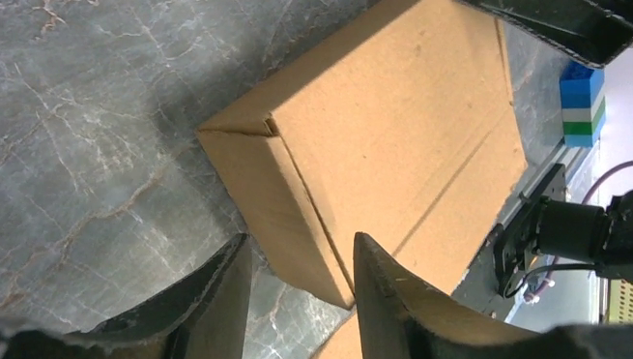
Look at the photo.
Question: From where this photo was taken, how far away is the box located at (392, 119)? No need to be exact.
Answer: 18cm

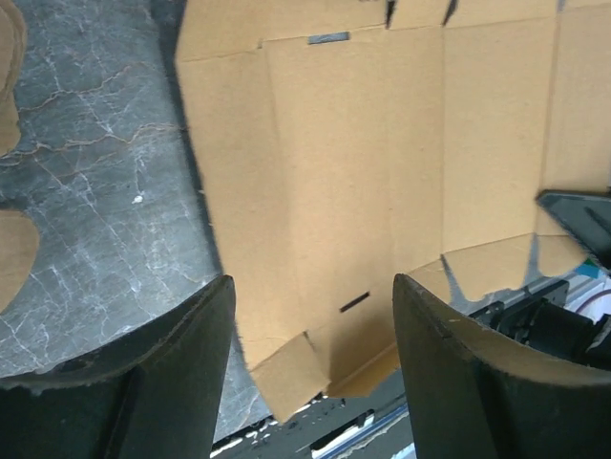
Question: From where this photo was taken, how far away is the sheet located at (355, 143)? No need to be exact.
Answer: 26cm

